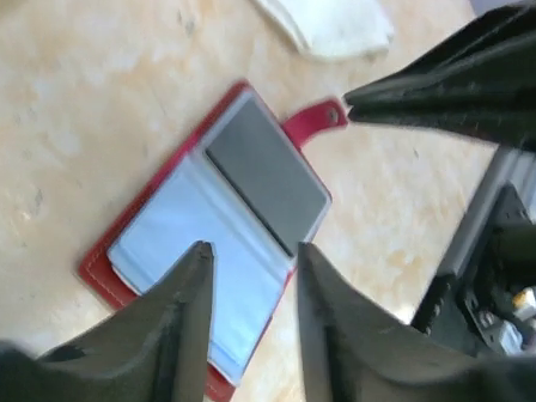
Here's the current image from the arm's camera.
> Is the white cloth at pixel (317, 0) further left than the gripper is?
no
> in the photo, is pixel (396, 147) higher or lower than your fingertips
higher
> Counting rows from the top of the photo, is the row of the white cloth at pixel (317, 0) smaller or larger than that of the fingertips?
smaller
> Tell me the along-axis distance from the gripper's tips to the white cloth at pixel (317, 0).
11 inches
